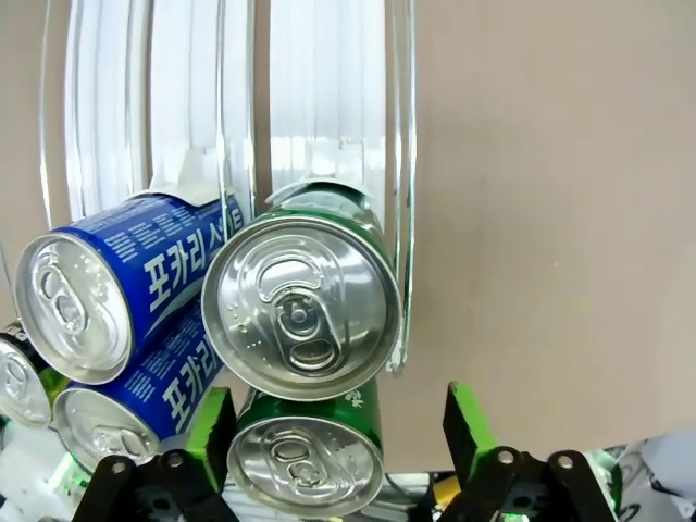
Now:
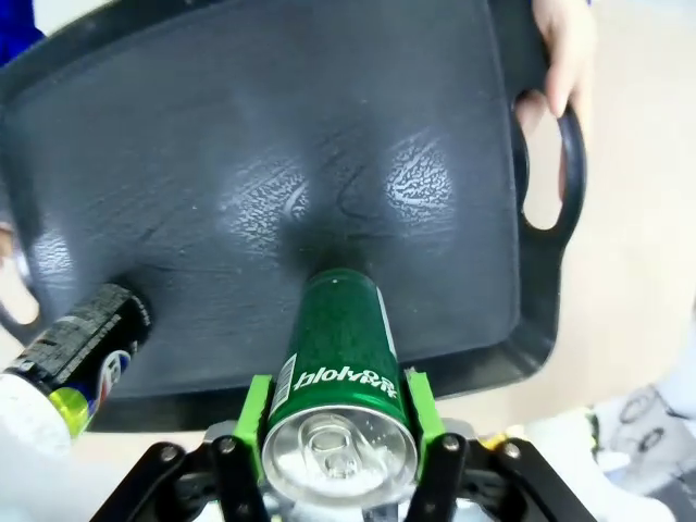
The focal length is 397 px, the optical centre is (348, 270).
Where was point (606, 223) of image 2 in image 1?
out of view
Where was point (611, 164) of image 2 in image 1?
out of view
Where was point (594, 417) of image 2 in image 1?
[616, 466]
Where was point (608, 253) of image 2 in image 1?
out of view
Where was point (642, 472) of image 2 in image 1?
out of view
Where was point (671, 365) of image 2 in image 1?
out of view
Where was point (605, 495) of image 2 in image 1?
out of view
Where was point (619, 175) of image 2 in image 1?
out of view
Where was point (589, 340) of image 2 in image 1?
[676, 313]
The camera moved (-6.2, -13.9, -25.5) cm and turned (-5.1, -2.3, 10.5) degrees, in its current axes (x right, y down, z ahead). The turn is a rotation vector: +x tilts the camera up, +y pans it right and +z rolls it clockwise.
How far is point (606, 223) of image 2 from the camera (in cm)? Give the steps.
In image 1: out of view, so can't triangulate
Estimated depth ≈ 42.6 cm
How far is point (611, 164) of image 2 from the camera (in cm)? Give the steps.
In image 1: out of view, so can't triangulate
Estimated depth ≈ 39.6 cm
